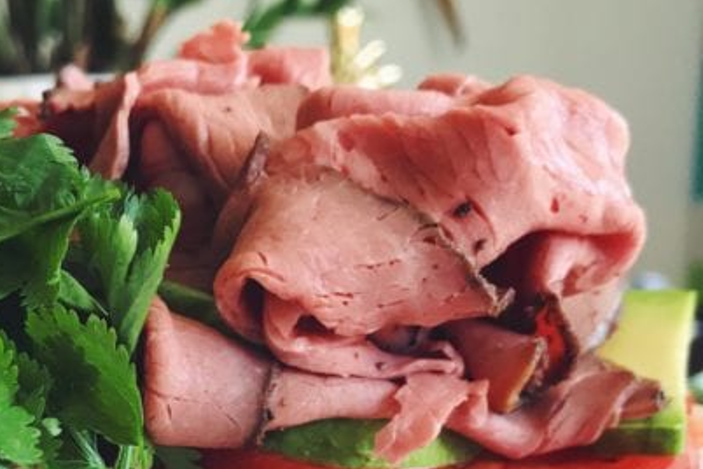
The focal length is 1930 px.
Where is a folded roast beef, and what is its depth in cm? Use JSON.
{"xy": [375, 249], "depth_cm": 29.7}
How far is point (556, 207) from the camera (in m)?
0.30
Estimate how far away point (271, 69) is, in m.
0.35
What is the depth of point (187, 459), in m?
0.30
